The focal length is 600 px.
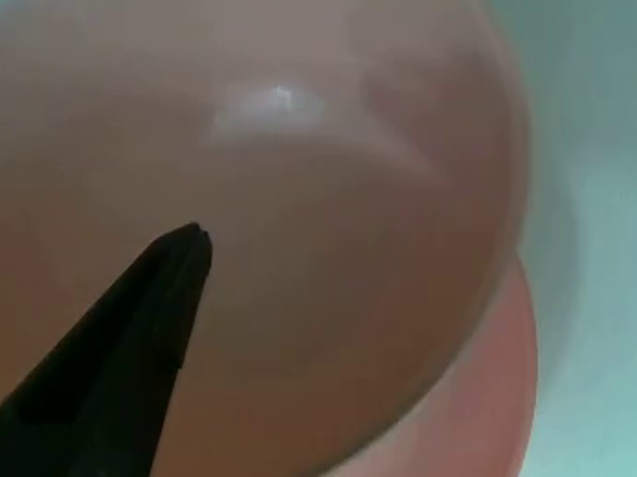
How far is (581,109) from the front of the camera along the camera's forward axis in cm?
18.3

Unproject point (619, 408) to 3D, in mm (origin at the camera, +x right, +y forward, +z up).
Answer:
(86, 159, -49)

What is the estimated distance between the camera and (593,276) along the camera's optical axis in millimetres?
168

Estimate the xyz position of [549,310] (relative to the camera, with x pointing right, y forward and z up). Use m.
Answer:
(0.068, 0.167, -0.021)

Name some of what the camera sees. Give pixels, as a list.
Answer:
- bowl (234, 199)

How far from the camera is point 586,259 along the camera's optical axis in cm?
16.9

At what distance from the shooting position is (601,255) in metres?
0.17

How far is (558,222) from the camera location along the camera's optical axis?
17.4 centimetres

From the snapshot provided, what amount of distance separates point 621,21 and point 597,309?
0.10 meters

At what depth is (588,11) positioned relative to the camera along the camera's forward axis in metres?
0.19

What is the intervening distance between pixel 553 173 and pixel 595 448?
8.3 cm

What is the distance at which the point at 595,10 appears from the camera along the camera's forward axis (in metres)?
0.19

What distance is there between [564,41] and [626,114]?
0.03 metres

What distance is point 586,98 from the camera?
183mm
